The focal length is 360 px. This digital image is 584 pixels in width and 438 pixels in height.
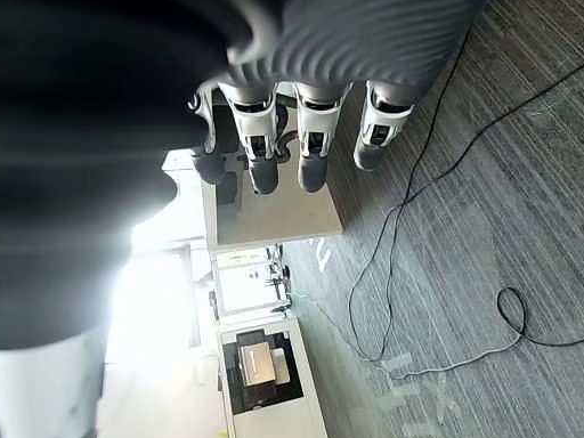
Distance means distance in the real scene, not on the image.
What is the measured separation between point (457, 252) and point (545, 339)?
35.3 centimetres

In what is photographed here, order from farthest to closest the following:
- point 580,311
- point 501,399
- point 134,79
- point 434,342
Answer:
point 434,342 → point 501,399 → point 580,311 → point 134,79

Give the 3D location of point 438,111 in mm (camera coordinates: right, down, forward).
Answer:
(481, -353, 1217)

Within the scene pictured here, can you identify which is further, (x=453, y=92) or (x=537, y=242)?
(x=453, y=92)

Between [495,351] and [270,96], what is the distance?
3.955 ft

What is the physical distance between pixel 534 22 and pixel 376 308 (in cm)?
128.6

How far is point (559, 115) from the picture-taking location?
2.746 feet

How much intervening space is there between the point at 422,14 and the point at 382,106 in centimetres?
5.8

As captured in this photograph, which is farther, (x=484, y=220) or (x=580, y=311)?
(x=484, y=220)

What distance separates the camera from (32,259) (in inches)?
2.12

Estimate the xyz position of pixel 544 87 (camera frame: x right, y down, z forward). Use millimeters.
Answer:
(585, -305, 864)

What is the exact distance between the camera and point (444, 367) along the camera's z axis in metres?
1.304

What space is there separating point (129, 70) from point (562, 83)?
103.1 centimetres

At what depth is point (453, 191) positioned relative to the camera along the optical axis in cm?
118.3

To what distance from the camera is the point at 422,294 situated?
1400 mm

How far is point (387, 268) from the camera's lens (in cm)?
163.5

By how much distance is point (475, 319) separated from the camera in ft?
3.737

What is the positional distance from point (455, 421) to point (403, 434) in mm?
459

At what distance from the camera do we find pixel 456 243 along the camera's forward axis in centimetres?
119.1

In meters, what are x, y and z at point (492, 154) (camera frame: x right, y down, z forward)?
(0.554, -0.177, 1.023)

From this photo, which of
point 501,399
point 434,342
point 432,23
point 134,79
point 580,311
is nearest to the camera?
point 134,79

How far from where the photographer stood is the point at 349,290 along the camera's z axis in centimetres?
208.1

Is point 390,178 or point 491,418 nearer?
point 491,418
